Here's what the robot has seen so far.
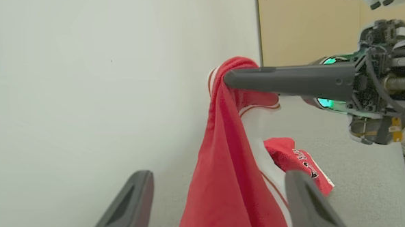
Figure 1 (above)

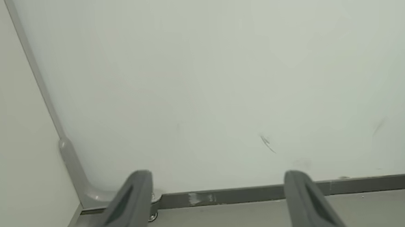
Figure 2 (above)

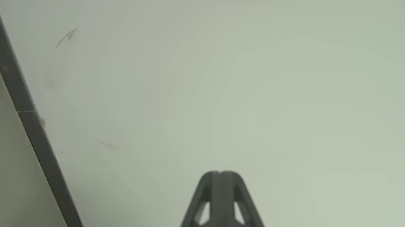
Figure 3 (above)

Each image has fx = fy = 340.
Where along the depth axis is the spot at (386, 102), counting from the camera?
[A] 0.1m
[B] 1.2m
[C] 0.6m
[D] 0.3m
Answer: [C] 0.6m
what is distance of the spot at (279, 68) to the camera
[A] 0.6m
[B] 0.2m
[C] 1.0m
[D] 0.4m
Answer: [A] 0.6m
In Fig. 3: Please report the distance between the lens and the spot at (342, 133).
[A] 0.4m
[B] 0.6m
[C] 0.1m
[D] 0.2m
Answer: [B] 0.6m
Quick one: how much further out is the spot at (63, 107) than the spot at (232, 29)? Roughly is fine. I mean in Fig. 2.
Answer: 0.1m
